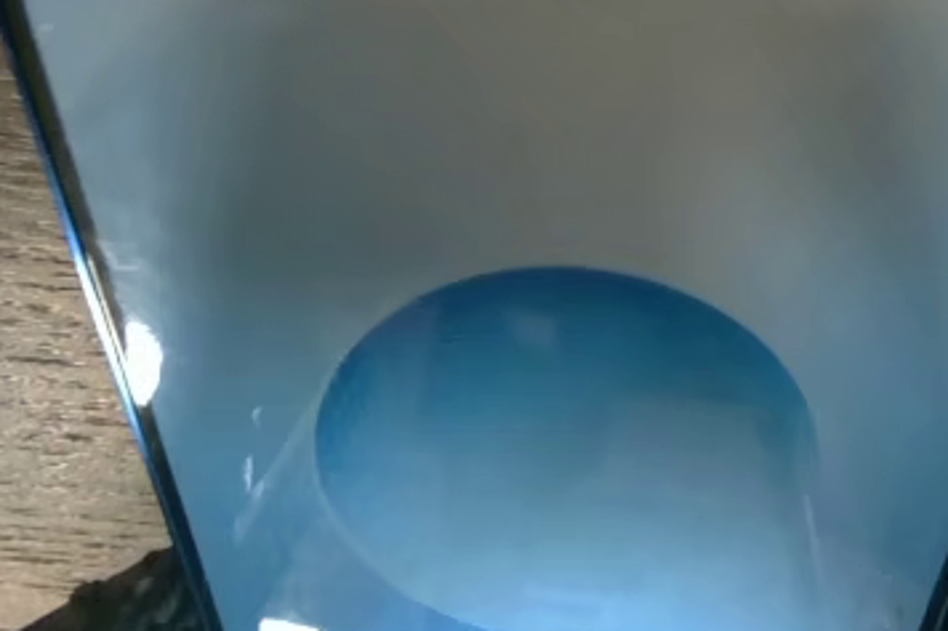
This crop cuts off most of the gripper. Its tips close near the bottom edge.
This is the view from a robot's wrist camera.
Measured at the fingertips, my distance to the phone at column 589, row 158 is 2.2 inches.
